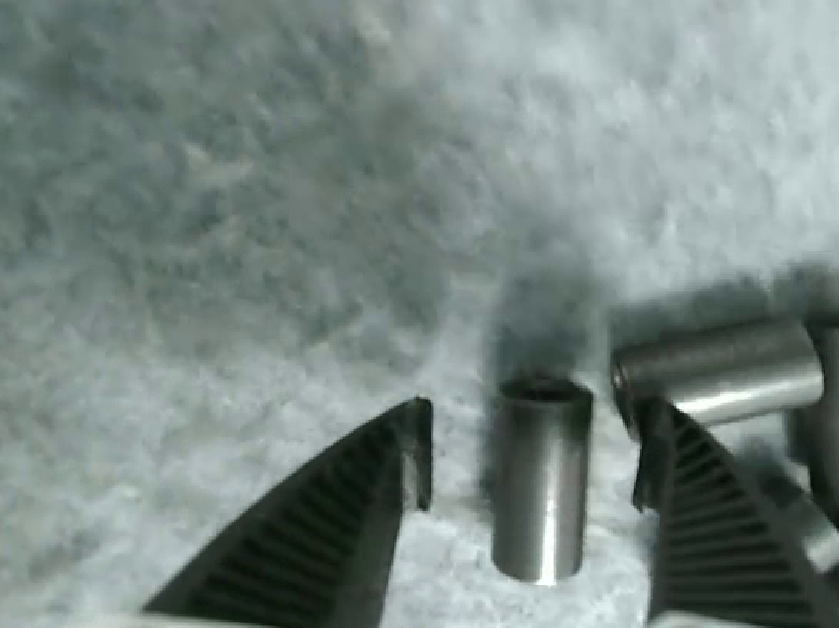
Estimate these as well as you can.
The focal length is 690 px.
<question>Ignore everything else; how wide is the sleeve @ column 539, row 482?</question>
<answer>To fit around the sleeve @ column 539, row 482, the fingers should spread 1.5 cm.</answer>
<question>How far away from the viewer does the sleeve @ column 539, row 482 sit?</question>
<answer>In camera coordinates, the sleeve @ column 539, row 482 has a depth of 10.8 cm.</answer>
<question>How long do you think the sleeve @ column 539, row 482 is?</question>
<answer>The physical length of the sleeve @ column 539, row 482 comes to roughly 3.2 cm.</answer>
